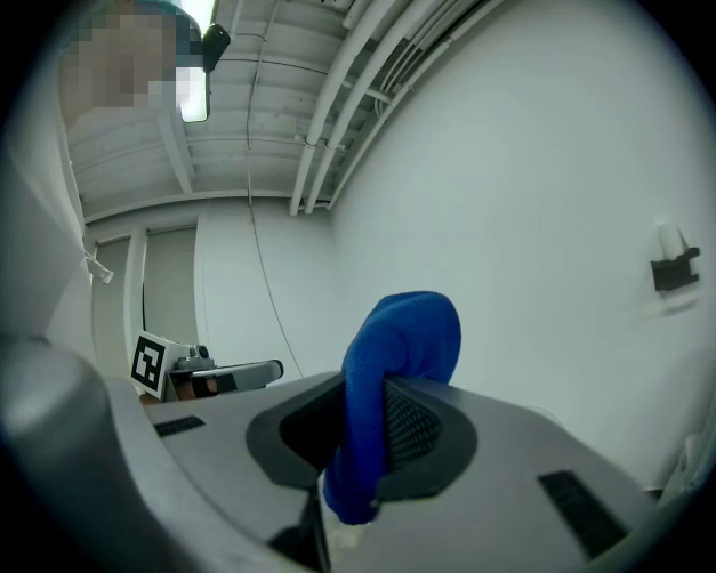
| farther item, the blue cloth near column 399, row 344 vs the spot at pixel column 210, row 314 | The spot at pixel column 210, row 314 |
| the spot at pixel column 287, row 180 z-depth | 1.62m |
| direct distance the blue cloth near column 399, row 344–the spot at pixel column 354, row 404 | 0.05m |
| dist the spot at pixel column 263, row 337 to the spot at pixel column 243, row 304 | 0.36m |
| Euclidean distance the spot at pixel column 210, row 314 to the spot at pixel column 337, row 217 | 1.60m |
